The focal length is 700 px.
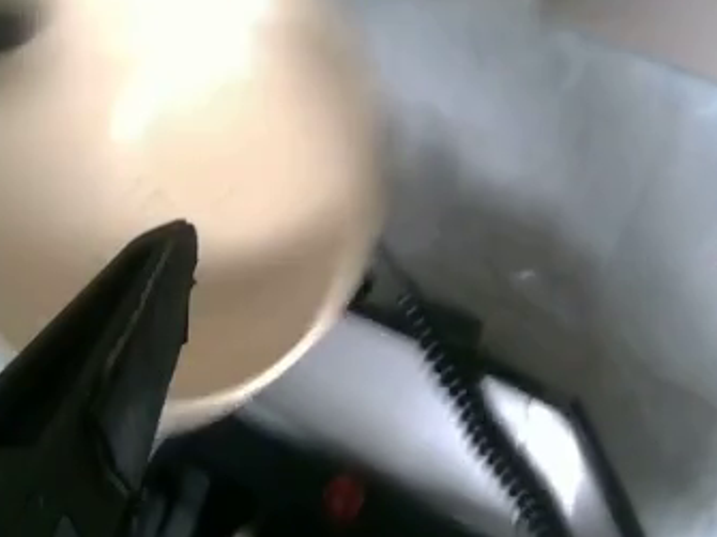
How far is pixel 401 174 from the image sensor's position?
2.316ft

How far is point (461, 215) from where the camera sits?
27.31 inches

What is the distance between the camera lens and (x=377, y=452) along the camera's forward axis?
0.485 metres

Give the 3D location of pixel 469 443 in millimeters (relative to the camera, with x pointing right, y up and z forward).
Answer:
(74, -115, 458)

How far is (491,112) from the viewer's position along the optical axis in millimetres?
672

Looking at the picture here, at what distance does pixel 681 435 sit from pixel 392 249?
1.086ft

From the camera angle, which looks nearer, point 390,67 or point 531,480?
point 531,480

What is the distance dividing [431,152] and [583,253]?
179 mm

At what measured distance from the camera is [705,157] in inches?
23.77

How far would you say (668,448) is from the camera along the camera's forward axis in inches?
25.37

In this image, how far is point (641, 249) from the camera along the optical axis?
63.3cm

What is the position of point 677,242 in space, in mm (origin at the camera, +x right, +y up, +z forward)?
(293, 23, 620)

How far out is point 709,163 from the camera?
1.978 feet

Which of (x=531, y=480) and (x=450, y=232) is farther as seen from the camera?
(x=450, y=232)

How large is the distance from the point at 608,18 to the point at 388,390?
13.13 inches

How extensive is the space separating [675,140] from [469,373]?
31.9cm
